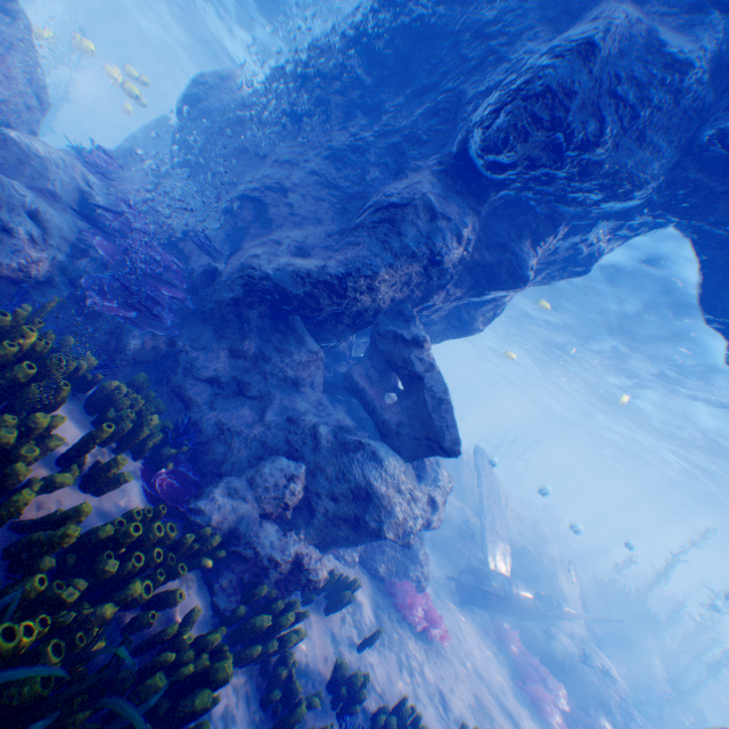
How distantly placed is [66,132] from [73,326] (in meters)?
36.8

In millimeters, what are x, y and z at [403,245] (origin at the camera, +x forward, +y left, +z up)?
(6770, -730, 2211)

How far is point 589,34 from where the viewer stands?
16.5 ft

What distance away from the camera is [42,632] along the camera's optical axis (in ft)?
7.95

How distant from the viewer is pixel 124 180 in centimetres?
984

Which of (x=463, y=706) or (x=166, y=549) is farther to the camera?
(x=463, y=706)

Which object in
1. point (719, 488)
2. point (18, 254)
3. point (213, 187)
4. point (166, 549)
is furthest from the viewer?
point (719, 488)

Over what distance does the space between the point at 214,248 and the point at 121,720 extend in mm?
8034

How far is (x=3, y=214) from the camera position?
5.33 meters

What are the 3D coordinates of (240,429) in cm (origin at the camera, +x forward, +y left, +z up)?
(664, 225, -119)

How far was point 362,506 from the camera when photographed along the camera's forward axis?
6523 mm

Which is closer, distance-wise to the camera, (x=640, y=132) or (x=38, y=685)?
(x=38, y=685)

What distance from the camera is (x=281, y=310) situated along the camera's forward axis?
7.28m

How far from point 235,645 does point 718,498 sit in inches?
1556

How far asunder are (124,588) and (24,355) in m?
2.58

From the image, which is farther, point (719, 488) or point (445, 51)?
point (719, 488)

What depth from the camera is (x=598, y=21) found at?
5160 mm

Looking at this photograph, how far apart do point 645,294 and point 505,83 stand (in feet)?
40.5

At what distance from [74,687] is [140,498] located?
2.52 meters

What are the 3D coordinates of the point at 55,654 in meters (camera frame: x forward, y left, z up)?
(2.63, 2.23, -2.09)

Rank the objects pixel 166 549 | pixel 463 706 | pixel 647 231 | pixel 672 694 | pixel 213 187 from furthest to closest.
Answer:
1. pixel 672 694
2. pixel 213 187
3. pixel 647 231
4. pixel 463 706
5. pixel 166 549

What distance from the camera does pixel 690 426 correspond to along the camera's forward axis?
21.5m

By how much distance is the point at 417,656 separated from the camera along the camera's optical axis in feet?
25.7
